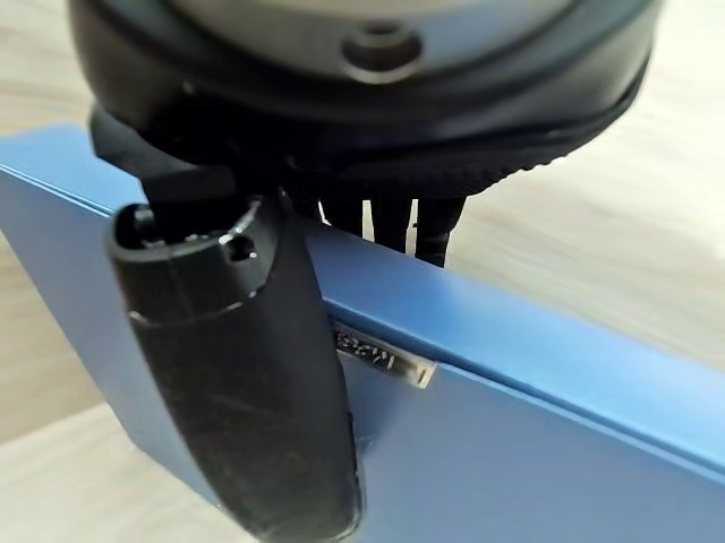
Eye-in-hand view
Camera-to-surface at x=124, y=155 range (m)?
0.055

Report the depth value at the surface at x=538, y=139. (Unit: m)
0.063

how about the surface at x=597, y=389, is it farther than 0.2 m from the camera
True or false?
false

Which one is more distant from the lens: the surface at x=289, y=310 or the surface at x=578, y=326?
surface at x=578, y=326

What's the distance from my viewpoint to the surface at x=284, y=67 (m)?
0.048

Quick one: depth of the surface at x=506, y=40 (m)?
0.043

